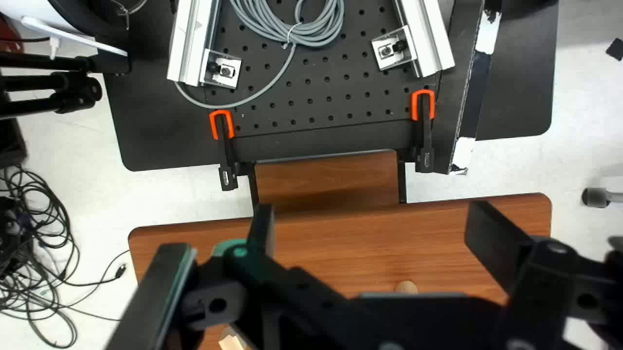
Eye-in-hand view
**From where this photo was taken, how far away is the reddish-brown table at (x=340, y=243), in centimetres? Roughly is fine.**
51 centimetres.

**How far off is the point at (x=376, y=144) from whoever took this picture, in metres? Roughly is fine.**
0.50 metres.

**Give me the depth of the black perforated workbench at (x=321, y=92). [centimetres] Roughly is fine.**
48 centimetres.

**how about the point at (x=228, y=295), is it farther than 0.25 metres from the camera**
No.

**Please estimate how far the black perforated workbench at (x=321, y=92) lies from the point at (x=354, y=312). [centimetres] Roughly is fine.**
43 centimetres.

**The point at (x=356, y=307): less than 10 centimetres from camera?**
Yes.

